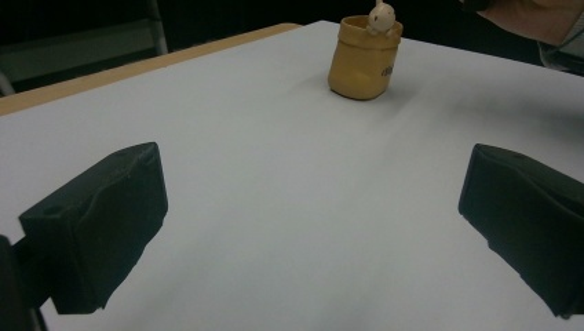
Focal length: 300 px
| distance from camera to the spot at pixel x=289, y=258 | 0.182 meters |
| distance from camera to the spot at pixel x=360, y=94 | 0.353 meters |
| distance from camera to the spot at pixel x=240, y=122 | 0.311 meters |
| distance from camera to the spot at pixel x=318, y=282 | 0.170 meters |
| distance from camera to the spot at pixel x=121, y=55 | 1.574 meters |
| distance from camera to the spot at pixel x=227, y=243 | 0.189 meters |
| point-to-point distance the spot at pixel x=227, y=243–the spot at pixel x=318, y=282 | 0.062 meters |
